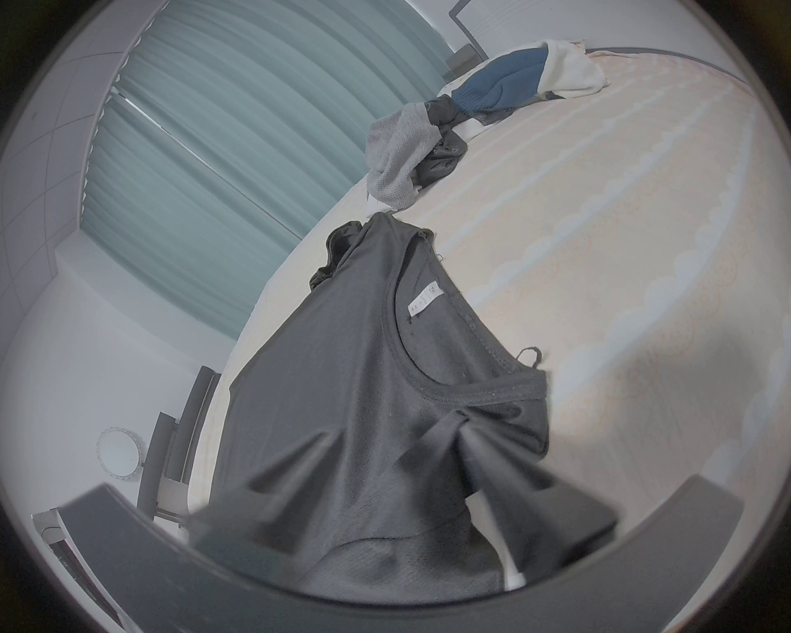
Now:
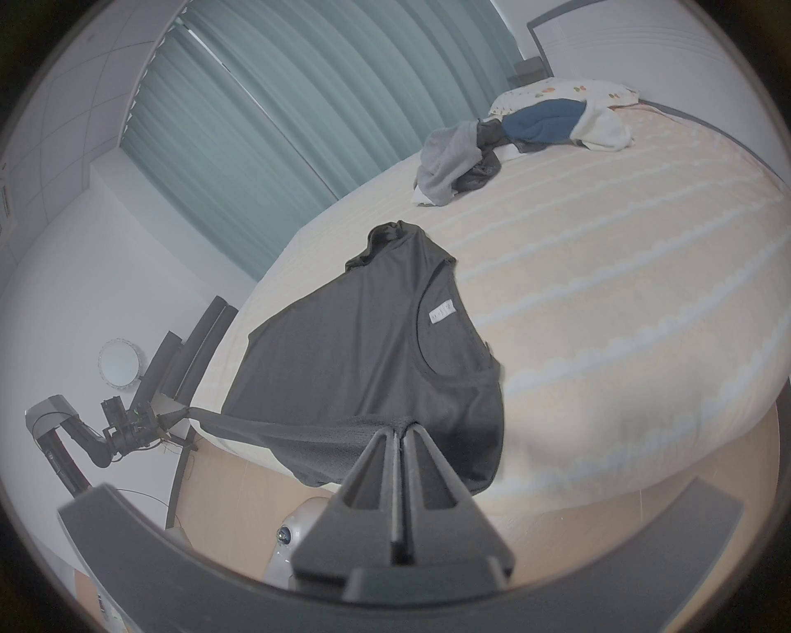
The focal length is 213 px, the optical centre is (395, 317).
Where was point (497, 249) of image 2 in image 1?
[514, 240]
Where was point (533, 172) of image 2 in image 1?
[512, 135]
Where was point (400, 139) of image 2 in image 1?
[350, 164]
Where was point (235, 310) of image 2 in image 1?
[219, 375]
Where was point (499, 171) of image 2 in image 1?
[466, 150]
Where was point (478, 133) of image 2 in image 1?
[428, 110]
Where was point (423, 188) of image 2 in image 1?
[375, 192]
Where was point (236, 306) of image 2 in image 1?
[220, 371]
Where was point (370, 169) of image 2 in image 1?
[327, 202]
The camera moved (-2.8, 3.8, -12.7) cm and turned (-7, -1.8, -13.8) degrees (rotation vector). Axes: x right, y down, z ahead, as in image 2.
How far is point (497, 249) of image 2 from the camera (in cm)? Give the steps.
In image 1: (514, 240)
Lens distortion: too large to triangulate
Depth ≈ 25.8 cm
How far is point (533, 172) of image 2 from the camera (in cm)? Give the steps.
In image 1: (512, 135)
Lens distortion: too large to triangulate
Depth ≈ 31.5 cm
